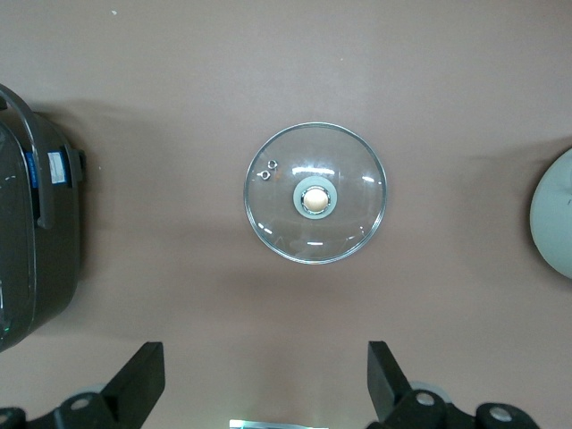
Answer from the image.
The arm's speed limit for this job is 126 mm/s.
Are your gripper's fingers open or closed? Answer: My gripper is open, with its two fingers spread well apart.
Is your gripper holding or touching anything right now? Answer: No, there is nothing between the fingers of my gripper.
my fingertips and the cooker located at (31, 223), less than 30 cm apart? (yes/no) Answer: no
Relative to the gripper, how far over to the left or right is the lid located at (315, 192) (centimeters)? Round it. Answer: For the lid located at (315, 192): 5 cm to the right.
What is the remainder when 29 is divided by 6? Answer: The remainder is 5.
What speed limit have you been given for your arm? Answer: 126 mm/s
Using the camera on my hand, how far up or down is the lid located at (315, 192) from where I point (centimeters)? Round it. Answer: Jog 7 cm up.
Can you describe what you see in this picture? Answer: A round clear glass lid with a pale knob lies on a plain greyish-beige surface, with a dark handled appliance at the left, a pale green rounded object at the right edge, and two black gripper fingers at the bottom.
